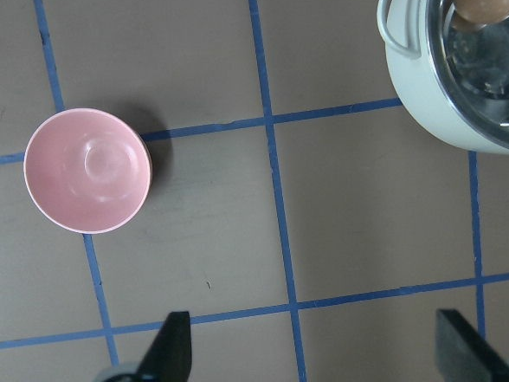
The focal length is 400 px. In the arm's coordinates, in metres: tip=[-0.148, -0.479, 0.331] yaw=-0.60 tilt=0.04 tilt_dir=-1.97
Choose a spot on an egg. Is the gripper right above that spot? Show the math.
Egg: at (486, 0)
Where the gripper would land: (287, 184)
Error right in the image ≈ 0.195 m
Error up in the image ≈ 0.193 m
Image right, in the arm's axes = (cos(yaw), sin(yaw)) = (cos(-0.60), sin(-0.60)) = (0.825, -0.565)
Image up, in the arm's axes = (-sin(yaw), cos(yaw)) = (0.565, 0.825)
Move = error right · image right + error up · image up = 0.195 · (0.825, -0.565) + 0.193 · (0.565, 0.825) = (0.270, 0.049) m
Goal = tip + move = (-0.148, -0.479) + (0.270, 0.049) = (0.122, -0.430) m
Distance to move = √(0.270² + 0.049²) = 0.274 m
Lined up (within 0.02 m)? 0.274 ≥ 0.02, so no
